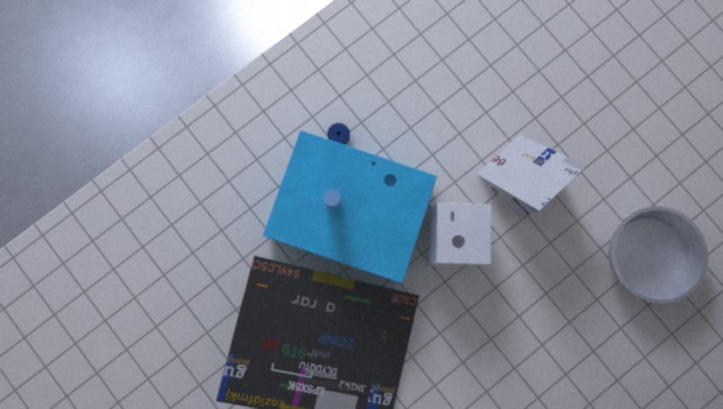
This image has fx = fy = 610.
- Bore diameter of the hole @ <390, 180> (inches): 0.6 in
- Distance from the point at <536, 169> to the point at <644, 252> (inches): 7.3 in
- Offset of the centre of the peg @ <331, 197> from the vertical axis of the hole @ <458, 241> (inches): 6.1 in
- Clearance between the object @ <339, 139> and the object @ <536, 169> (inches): 6.8 in
